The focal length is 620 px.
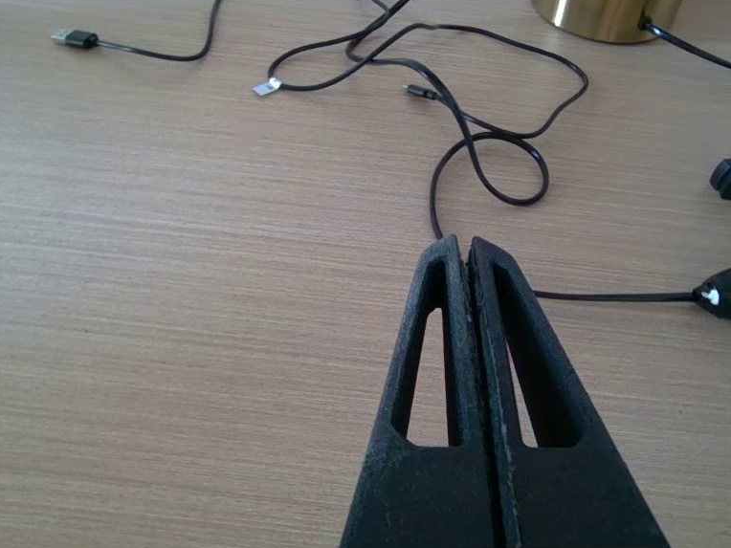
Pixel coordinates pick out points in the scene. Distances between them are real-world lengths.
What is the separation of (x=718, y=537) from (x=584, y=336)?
106mm

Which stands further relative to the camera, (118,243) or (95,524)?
(118,243)

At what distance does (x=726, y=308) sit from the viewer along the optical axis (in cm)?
30.4

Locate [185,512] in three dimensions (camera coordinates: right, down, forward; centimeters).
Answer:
(-7.3, 9.7, 25.4)

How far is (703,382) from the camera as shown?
0.957 feet

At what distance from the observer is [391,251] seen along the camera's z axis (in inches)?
13.25

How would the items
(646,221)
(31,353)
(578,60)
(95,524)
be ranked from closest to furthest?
(95,524), (31,353), (646,221), (578,60)

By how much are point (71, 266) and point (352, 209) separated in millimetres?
150

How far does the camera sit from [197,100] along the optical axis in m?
0.410

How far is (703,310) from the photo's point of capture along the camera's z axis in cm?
31.7

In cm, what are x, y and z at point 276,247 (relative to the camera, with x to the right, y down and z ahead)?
(-4.8, -1.4, 33.7)

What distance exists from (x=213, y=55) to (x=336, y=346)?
25.0 centimetres

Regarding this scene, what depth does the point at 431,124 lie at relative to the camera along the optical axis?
40.0 cm

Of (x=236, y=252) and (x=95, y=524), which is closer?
(x=95, y=524)

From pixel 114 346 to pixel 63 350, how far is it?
0.023m

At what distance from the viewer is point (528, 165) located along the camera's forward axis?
37.8 cm

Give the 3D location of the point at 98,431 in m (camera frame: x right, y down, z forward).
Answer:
(-0.115, 0.069, 0.275)

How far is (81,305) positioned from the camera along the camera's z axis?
12.35 inches

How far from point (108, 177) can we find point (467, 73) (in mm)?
246

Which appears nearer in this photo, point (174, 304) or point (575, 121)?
point (174, 304)

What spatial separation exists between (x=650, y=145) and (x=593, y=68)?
0.279 feet

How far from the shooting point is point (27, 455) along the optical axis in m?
0.269

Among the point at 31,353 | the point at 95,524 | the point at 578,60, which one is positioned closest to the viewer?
the point at 95,524
